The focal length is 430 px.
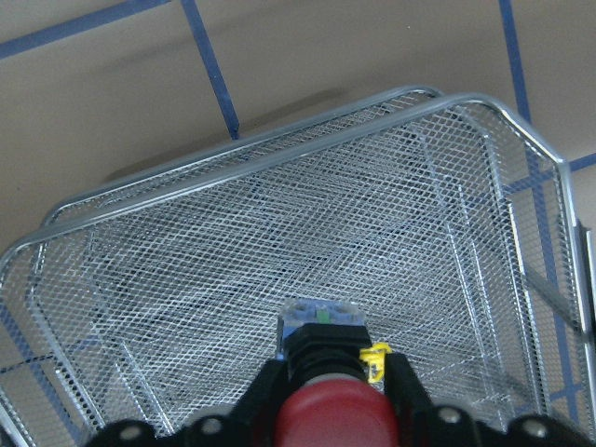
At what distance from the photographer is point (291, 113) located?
1.143 feet

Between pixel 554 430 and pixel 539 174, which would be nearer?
pixel 554 430

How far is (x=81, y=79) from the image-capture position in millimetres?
325

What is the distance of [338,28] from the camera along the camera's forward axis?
0.336 meters

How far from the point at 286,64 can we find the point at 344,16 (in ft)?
0.188

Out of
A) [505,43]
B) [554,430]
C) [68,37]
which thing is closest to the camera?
[554,430]

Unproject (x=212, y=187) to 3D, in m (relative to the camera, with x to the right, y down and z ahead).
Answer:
(-0.040, -0.016, 0.199)

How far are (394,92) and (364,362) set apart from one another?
15.9cm

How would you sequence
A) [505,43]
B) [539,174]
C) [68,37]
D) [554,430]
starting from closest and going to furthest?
[554,430] → [68,37] → [505,43] → [539,174]

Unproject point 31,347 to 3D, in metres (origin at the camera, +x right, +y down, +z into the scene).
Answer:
(-0.235, 0.109, 0.377)

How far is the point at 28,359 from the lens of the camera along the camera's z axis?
0.379 metres

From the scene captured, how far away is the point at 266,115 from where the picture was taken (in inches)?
13.65

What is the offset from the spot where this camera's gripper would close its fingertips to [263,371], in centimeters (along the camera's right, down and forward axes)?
(-2.4, -0.9, -1.7)

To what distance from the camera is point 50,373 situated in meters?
0.385

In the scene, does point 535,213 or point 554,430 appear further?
point 535,213

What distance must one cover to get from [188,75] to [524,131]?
0.243 m

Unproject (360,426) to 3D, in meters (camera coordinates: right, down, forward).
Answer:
(0.018, 0.059, 0.126)

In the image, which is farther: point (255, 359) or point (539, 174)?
point (539, 174)

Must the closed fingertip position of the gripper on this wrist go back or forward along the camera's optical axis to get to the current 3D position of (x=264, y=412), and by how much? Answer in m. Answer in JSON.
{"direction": "back", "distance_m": 0.040}

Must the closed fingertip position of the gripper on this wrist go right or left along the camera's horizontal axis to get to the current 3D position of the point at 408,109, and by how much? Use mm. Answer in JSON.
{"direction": "right", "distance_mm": 38}

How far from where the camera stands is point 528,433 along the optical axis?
0.101 metres

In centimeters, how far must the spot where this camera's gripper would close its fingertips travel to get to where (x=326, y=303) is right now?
3.9

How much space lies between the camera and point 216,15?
1.063ft

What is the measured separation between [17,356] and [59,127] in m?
0.206

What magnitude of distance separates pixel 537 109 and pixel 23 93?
1.357 feet

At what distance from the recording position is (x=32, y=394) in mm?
389
